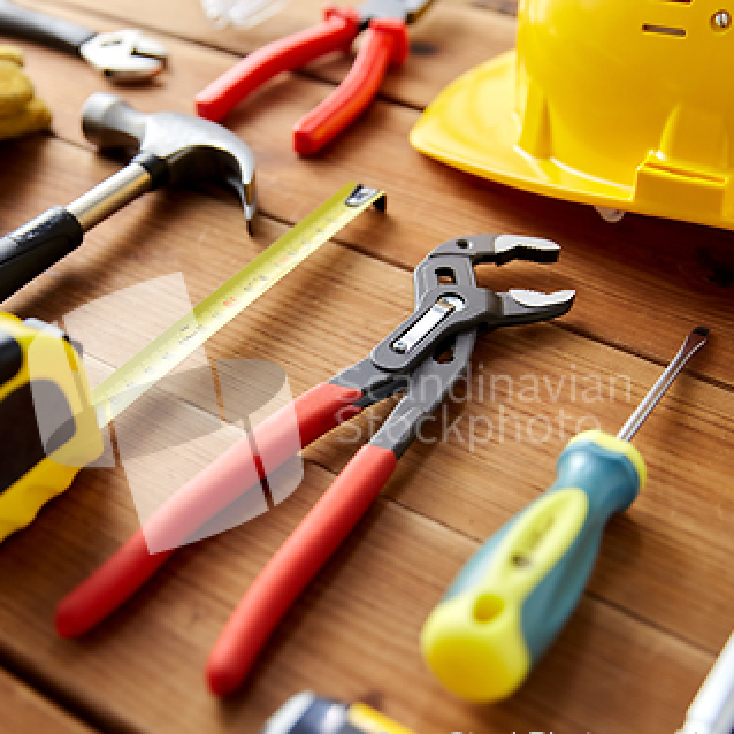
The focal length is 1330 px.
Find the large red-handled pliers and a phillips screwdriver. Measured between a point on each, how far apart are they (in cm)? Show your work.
Large red-handled pliers: at (318, 415), depth ≈ 47.6 cm
Phillips screwdriver: at (539, 562), depth ≈ 40.1 cm
Difference in the image plane ≈ 7.7 cm
Depth difference = 47.6 - 40.1 = 7.5 cm
Distance = √(difference in the image plane² + depth difference²) = √(7.7² + 7.5²) = 10.7 cm
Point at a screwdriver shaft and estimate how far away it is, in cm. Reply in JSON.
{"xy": [663, 383], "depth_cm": 50.2}
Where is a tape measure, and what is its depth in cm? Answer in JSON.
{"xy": [35, 401], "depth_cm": 43.7}
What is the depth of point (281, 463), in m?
0.47
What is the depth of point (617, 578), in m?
0.45
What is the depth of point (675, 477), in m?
0.48
